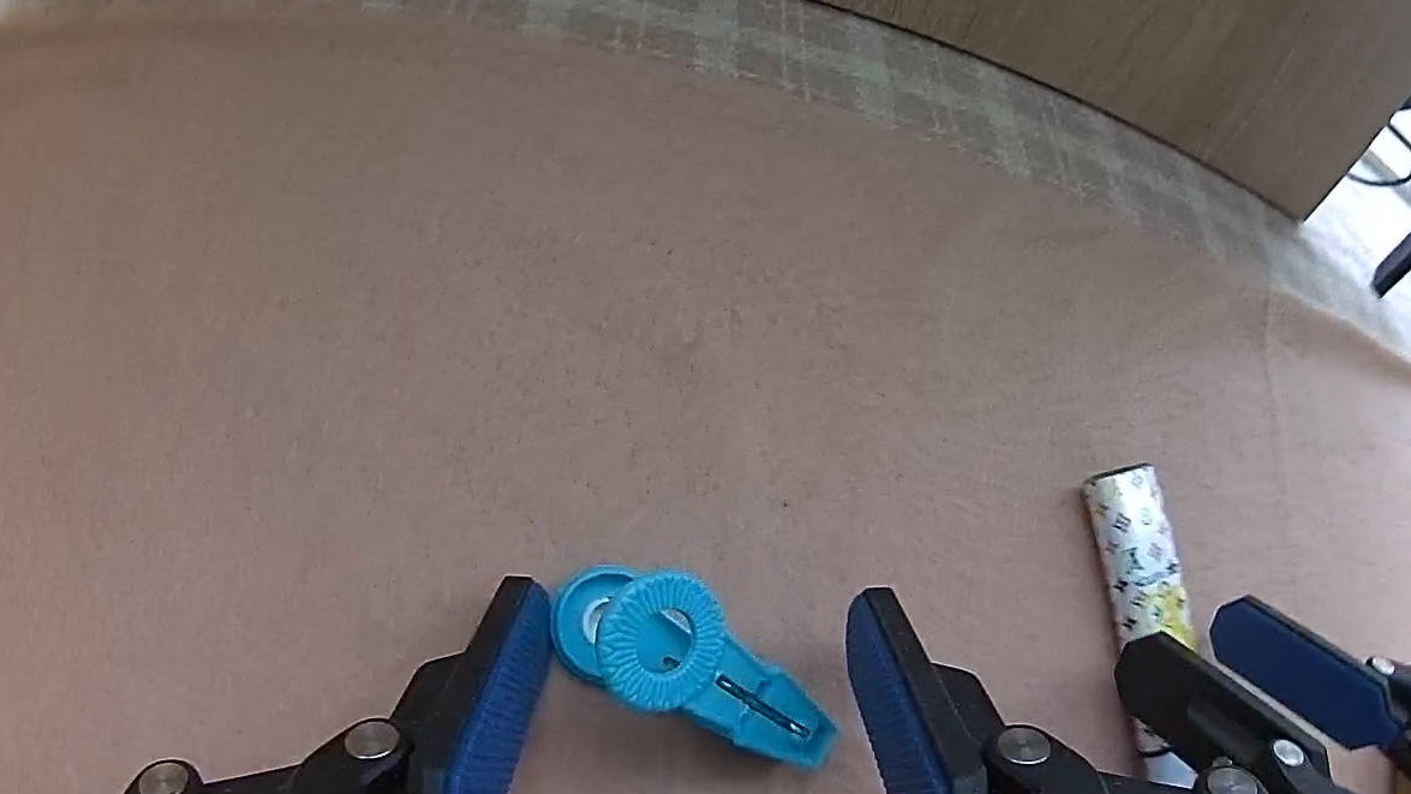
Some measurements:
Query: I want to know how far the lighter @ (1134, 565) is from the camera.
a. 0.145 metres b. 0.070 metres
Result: a.
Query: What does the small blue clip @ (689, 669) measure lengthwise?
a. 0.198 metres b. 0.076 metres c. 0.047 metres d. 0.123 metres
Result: c.
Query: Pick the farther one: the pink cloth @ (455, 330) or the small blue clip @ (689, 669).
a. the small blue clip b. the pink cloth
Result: b.
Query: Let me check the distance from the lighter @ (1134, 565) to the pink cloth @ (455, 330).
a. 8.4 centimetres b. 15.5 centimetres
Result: b.
